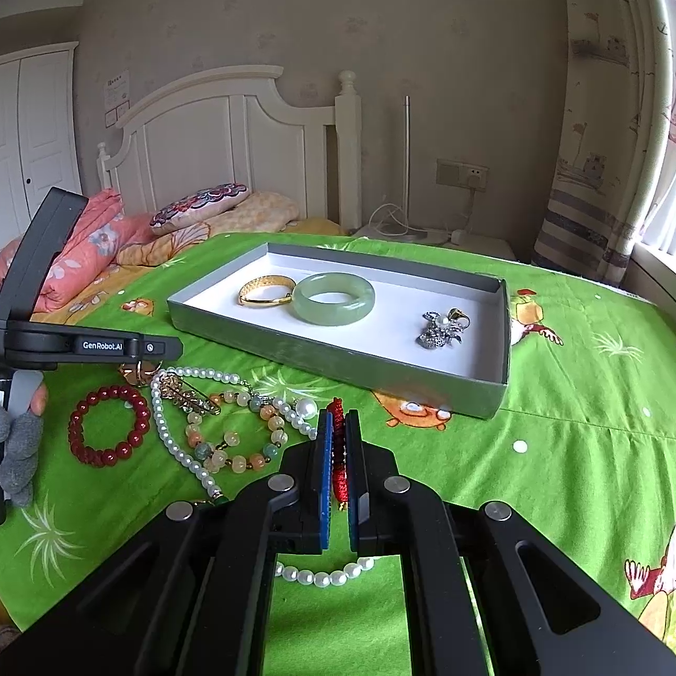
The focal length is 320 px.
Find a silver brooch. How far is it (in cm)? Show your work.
Position in the image: (439, 328)
Edge pixels: (440, 313), (445, 346)
Size in the image = √((445 − 440)² + (346 − 313)²) = 33 px
Physical size ≈ 2.8 cm
Distance = focal length × physical size ÷ size in the image = 320 × 2.8 ÷ 33 = 27.2 cm
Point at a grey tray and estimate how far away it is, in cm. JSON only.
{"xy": [335, 356], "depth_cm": 21.4}
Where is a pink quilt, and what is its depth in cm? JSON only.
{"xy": [90, 231], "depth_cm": 85.1}
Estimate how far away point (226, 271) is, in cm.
34.1
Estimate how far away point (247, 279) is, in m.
0.36
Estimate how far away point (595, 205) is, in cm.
53.4
